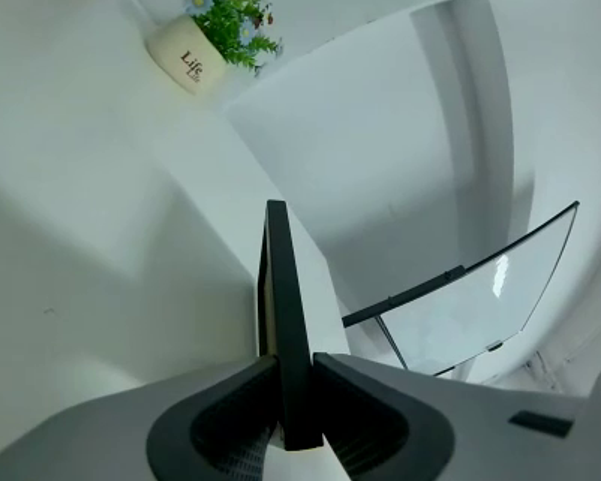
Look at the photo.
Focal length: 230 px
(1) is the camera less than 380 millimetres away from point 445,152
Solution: no
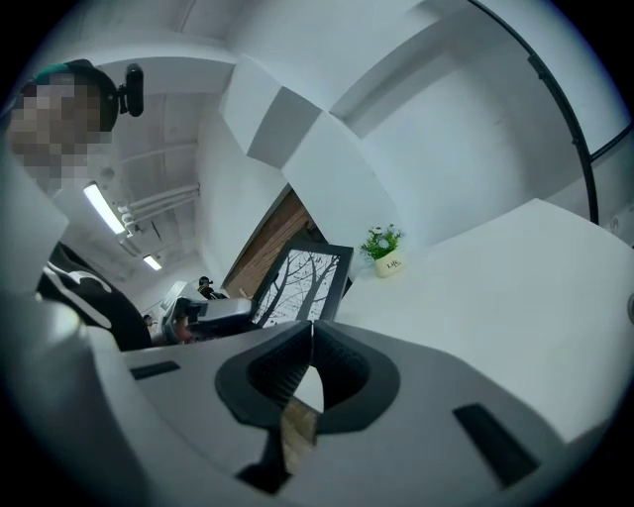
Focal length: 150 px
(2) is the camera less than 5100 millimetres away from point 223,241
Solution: yes
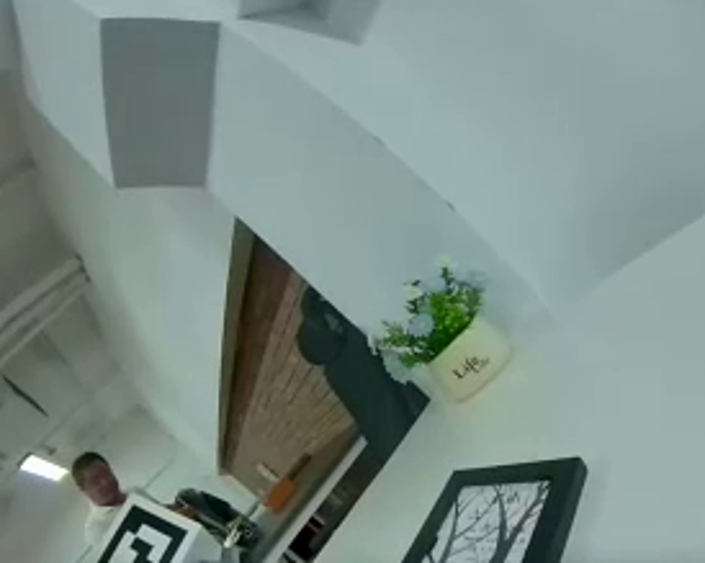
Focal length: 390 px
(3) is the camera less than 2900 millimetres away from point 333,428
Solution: yes
